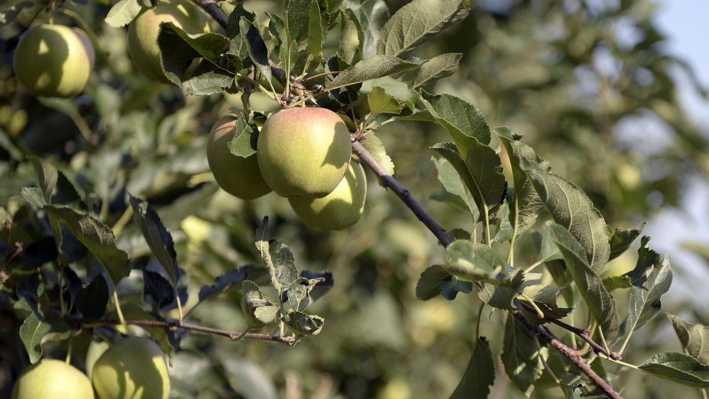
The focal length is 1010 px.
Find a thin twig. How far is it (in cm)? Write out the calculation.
Location: (402, 193)
Opposite edges: (353, 142), (449, 244)
Apparent size = sqrt((449 - 353)^2 + (244 - 142)^2) = 140 px
Real size: about 11.3 cm
Distance from the camera = focal length * real size / apparent size = 1010 * 11.3 / 140 = 81.5 cm
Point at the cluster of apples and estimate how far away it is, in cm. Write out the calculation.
Location: (295, 166)
Opposite edges: (210, 137), (366, 189)
Apparent size = sqrt((366 - 210)^2 + (189 - 137)^2) = 164 px
Real size: about 12.9 cm
Distance from the camera = focal length * real size / apparent size = 1010 * 12.9 / 164 = 79.4 cm
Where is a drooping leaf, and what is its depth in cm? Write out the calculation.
Location: (588, 282)
Opposite edges: (555, 224), (616, 334)
Apparent size = sqrt((616 - 555)^2 + (334 - 224)^2) = 126 px
Real size: about 9.5 cm
Distance from the camera = focal length * real size / apparent size = 1010 * 9.5 / 126 = 76.2 cm
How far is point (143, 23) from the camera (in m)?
0.854
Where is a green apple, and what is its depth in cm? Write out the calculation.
Location: (303, 151)
Opposite edges: (261, 170), (348, 131)
Apparent size = sqrt((348 - 261)^2 + (170 - 131)^2) = 95 px
Real size: about 7.4 cm
Distance from the camera = focal length * real size / apparent size = 1010 * 7.4 / 95 = 78.7 cm
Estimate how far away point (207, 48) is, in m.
0.803
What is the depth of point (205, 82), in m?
0.809
